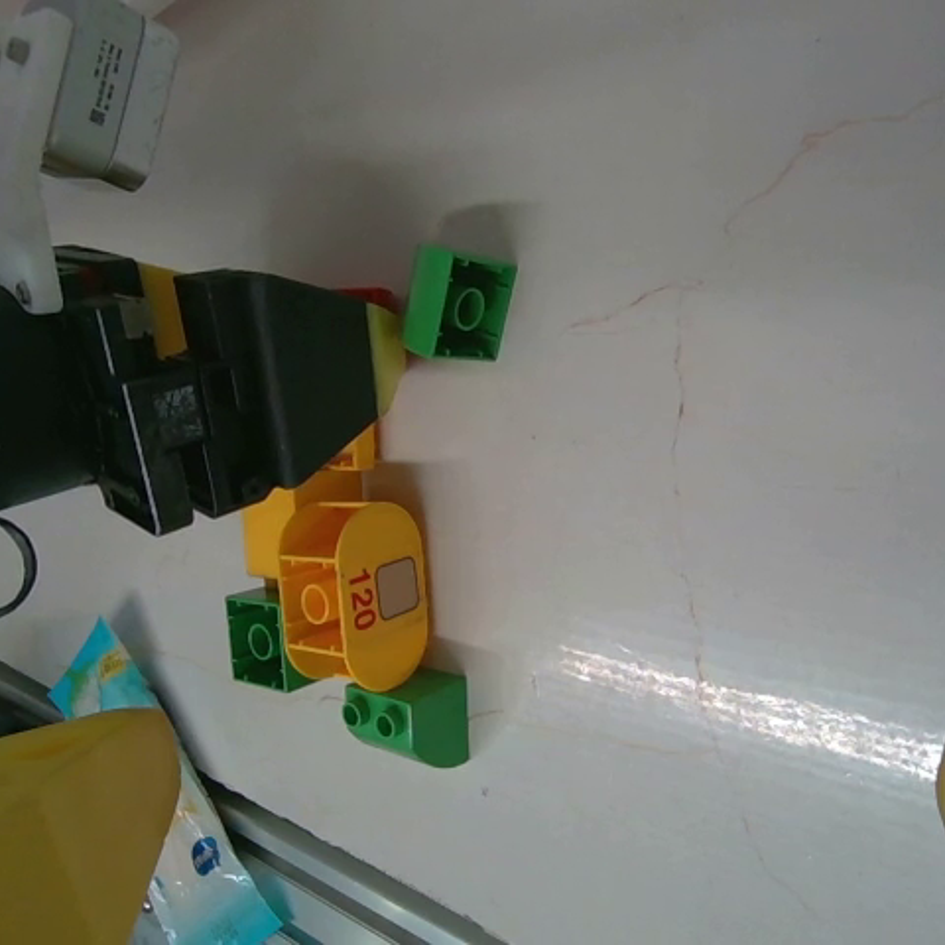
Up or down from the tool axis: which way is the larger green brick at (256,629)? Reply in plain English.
For pointing at the larger green brick at (256,629), the required vertical shift in the end effector's frame is down.

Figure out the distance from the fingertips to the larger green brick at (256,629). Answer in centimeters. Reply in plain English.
The gap between the jaw tips and the larger green brick at (256,629) is about 20.9 centimeters.

